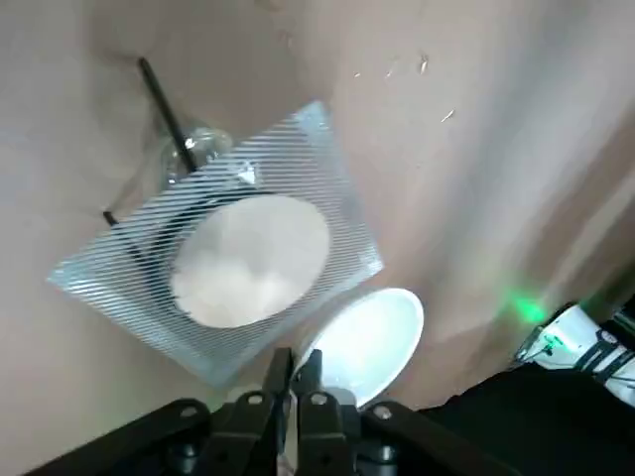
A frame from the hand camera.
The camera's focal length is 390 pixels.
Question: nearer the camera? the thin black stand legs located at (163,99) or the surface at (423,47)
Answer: the thin black stand legs located at (163,99)

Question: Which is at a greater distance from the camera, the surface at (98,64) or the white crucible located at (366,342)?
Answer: the surface at (98,64)

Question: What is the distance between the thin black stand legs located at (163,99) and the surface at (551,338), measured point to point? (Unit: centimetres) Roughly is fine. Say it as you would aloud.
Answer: one hundred sixteen centimetres

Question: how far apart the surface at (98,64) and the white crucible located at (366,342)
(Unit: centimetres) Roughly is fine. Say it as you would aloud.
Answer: twenty-two centimetres

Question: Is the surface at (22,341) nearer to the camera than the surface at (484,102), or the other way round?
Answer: the surface at (22,341)

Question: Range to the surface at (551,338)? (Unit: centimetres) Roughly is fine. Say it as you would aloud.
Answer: one hundred six centimetres

